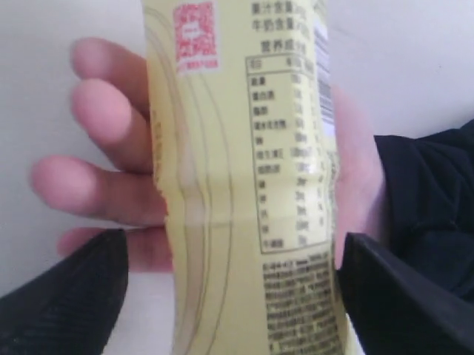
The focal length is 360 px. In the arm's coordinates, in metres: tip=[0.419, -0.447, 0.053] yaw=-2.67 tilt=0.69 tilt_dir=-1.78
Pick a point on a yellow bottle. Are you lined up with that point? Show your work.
Yellow bottle: at (244, 186)
Spot straight below the gripper: (240, 258)
Offset right in the picture ~ -0.015 m
Offset up in the picture ~ 0.021 m
Picture right, in the arm's axes = (cos(yaw), sin(yaw)) = (cos(-2.67), sin(-2.67)) = (-0.891, -0.454)
Picture up, in the arm's axes = (-sin(yaw), cos(yaw)) = (0.454, -0.891)
Move = offset right * picture right + offset up * picture up = -0.015 * (-0.891, -0.454) + 0.021 * (0.454, -0.891) = (0.023, -0.012) m
Target = tip + move = (0.419, -0.447) + (0.023, -0.012) = (0.442, -0.459) m
Distance to move = sqrt(0.023**2 + (-0.012)**2) = 0.026 m
Lined up (within 0.02 m)? 0.026 >= 0.02, so no
